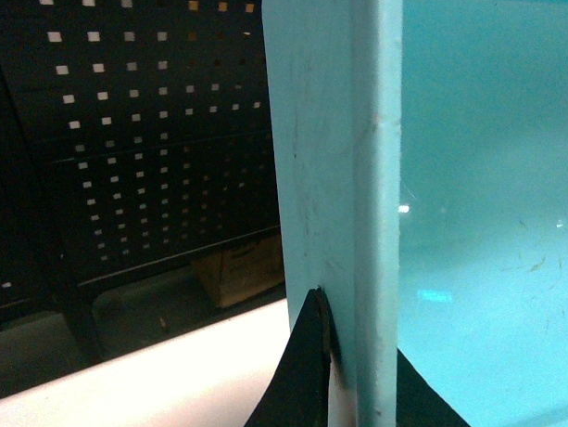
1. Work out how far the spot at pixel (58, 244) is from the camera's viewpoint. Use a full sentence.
In camera coordinates, the spot at pixel (58, 244) has a depth of 60.7 centimetres.
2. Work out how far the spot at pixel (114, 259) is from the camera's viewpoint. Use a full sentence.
In camera coordinates, the spot at pixel (114, 259) has a depth of 66.6 centimetres.
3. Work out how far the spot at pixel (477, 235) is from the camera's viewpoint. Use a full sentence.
In camera coordinates, the spot at pixel (477, 235) has a depth of 17.4 centimetres.
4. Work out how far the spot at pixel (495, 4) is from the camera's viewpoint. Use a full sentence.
In camera coordinates, the spot at pixel (495, 4) has a depth of 16.7 centimetres.
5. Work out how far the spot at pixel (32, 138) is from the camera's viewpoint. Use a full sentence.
In camera coordinates, the spot at pixel (32, 138) has a depth of 49.2 centimetres.
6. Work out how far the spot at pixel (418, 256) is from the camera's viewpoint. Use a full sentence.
In camera coordinates, the spot at pixel (418, 256) has a depth of 16.6 centimetres.
